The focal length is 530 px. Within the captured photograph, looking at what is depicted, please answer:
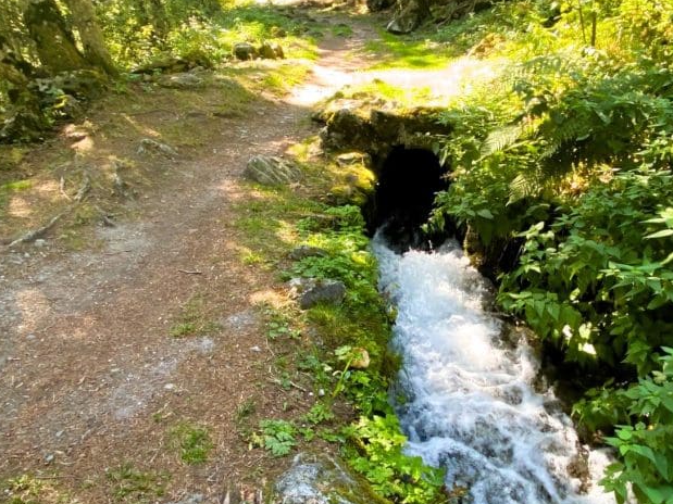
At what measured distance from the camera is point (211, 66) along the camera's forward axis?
40.5 ft

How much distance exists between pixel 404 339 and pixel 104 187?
4.25m

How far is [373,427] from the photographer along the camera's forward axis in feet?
12.4

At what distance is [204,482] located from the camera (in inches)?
128

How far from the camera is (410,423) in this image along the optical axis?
4.61m

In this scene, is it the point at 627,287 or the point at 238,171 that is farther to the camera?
the point at 238,171

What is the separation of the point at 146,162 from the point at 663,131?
652 cm

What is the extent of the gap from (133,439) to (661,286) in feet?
11.3

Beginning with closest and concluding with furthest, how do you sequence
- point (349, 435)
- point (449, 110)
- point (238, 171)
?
point (349, 435)
point (449, 110)
point (238, 171)

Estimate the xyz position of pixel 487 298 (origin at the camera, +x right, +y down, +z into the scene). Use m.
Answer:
(1.81, 0.55, 6.09)

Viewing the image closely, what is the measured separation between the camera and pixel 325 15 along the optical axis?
21.3 m

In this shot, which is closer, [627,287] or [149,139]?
[627,287]

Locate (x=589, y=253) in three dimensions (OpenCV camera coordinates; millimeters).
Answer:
(1930, 10, 3808)

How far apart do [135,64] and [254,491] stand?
11228 mm

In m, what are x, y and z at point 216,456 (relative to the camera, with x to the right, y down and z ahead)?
(-0.72, 1.29, 3.41)

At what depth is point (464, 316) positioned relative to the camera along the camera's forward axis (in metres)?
5.97

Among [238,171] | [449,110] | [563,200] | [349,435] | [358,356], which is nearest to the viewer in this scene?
[349,435]

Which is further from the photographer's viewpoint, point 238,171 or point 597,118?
point 238,171

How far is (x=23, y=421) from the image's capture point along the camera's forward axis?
3.85 meters

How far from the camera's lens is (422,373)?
5.24 metres

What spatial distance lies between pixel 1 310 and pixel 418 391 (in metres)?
3.72

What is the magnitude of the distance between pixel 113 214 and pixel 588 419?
5668 millimetres

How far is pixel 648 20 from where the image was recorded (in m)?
5.72
